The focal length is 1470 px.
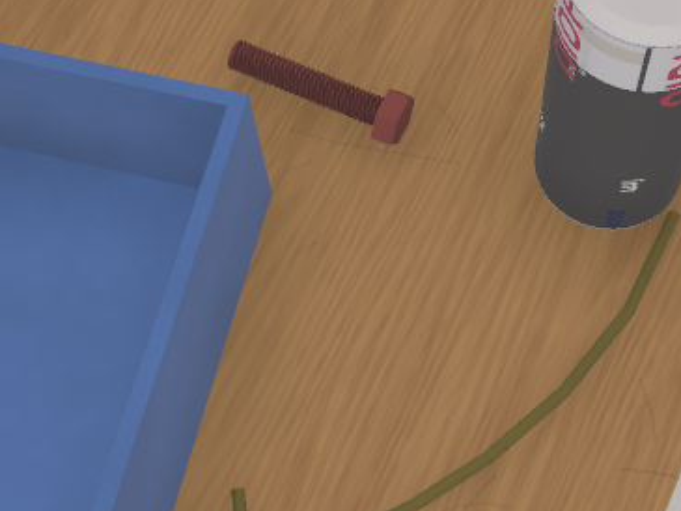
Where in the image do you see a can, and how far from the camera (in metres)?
[635,53], 0.408 metres

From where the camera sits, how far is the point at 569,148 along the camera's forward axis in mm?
477

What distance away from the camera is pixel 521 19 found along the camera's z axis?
55.8cm

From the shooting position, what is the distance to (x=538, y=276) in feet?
1.698

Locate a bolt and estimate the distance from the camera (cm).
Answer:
(327, 90), 53.5 cm

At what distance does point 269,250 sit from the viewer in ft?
1.730

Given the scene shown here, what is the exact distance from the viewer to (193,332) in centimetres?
46.5

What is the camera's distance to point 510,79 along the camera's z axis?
1.800 ft

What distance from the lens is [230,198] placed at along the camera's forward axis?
47.4 centimetres
